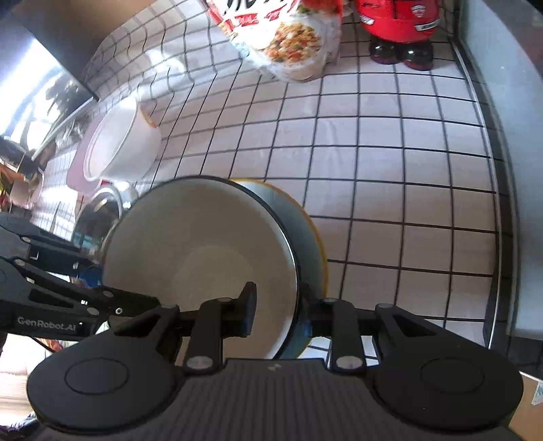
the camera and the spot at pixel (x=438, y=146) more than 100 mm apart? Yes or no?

yes

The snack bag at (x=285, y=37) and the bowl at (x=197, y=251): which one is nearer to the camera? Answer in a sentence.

The snack bag at (x=285, y=37) and the bowl at (x=197, y=251) differ in depth, and the closer of them is the bowl.

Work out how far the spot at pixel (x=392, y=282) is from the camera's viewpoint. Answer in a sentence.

The camera is separated from the spot at pixel (x=392, y=282) by 196 mm.

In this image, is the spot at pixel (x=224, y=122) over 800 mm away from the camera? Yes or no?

no

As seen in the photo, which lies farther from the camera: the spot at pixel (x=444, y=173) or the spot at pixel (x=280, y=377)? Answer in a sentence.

Depth comparison of the spot at pixel (x=444, y=173) and the spot at pixel (x=280, y=377): the farther is the spot at pixel (x=444, y=173).

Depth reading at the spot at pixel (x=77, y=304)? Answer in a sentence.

From where the picture was taken, the spot at pixel (x=77, y=304) is about 103 mm away.

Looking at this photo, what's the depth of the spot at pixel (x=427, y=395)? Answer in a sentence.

From the lens, the spot at pixel (x=427, y=395) is about 41 mm away.

